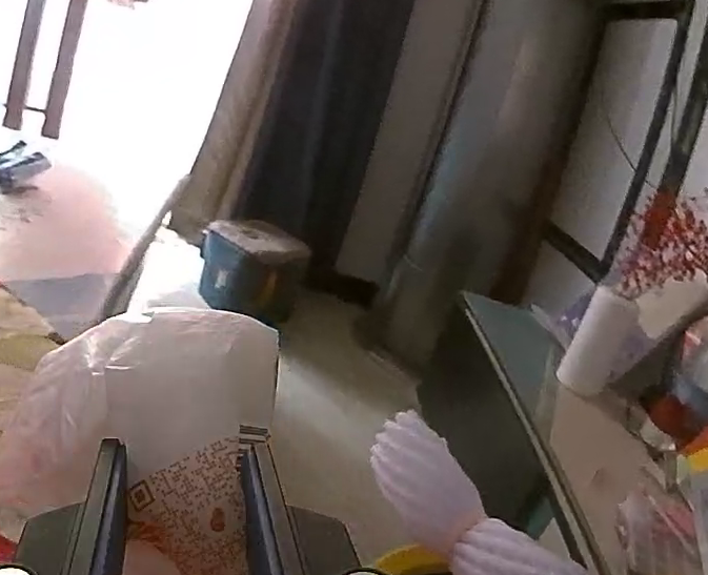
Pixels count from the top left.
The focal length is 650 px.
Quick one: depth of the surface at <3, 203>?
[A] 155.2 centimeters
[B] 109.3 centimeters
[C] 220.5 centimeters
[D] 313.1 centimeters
B
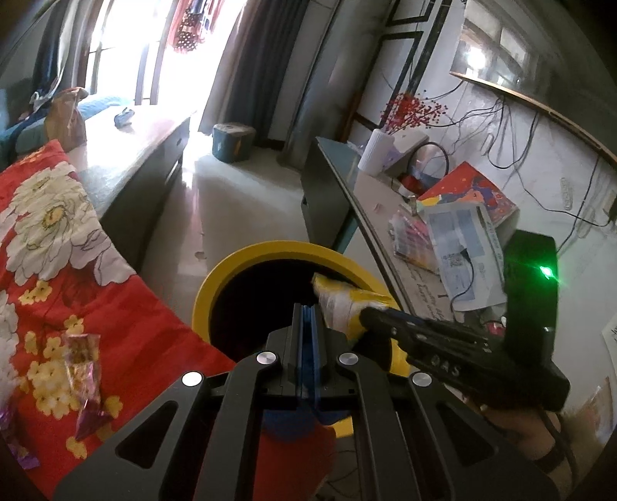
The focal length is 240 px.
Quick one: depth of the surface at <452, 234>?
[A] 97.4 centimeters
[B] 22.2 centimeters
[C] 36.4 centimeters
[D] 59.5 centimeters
D
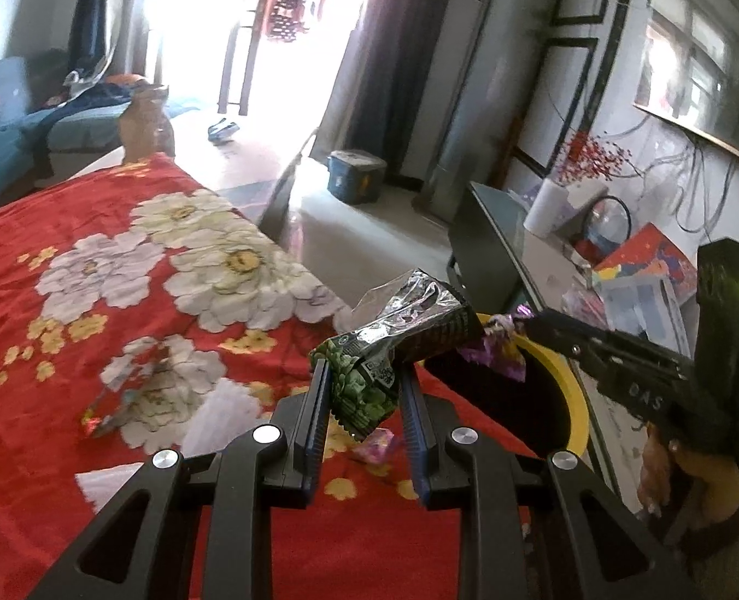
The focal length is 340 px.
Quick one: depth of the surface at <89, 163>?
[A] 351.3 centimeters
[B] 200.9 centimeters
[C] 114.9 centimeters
C
